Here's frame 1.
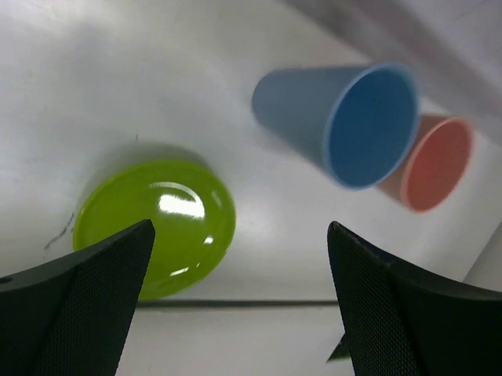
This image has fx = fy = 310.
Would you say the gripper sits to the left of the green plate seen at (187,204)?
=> No
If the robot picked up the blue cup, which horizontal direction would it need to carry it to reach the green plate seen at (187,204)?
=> Left
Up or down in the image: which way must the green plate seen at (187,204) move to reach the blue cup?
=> Up
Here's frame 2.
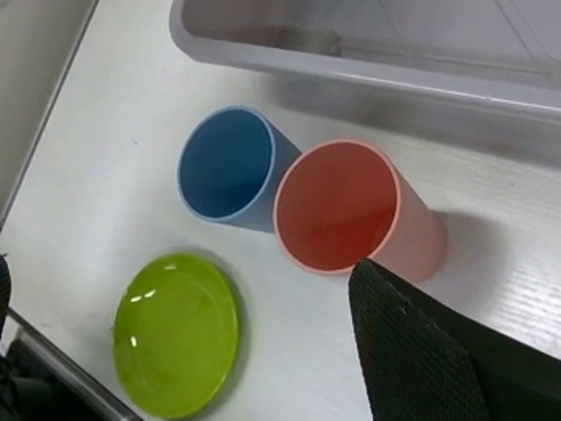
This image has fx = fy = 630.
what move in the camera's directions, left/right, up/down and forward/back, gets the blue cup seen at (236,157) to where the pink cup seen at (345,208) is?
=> Right by 76mm, then down by 39mm, then back by 47mm
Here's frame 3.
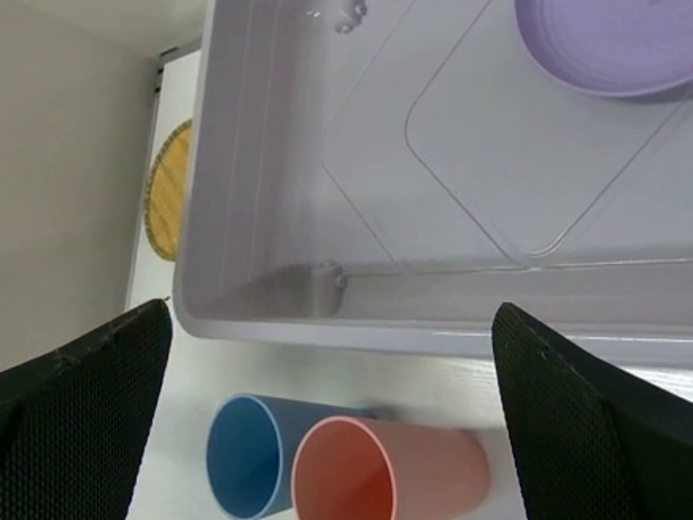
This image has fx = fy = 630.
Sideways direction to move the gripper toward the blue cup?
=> Left
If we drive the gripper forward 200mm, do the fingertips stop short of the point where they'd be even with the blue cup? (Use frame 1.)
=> No
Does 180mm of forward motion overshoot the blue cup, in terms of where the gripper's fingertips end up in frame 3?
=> Yes
